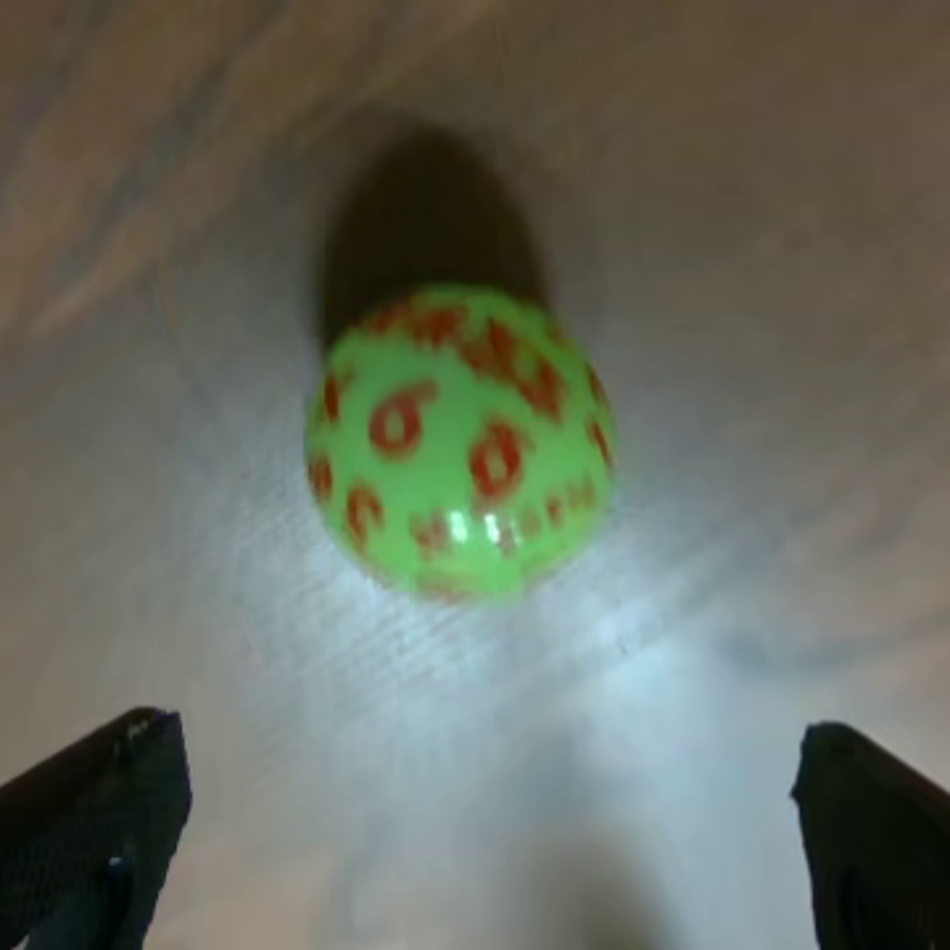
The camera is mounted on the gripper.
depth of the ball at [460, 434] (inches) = 6
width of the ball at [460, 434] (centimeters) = 6
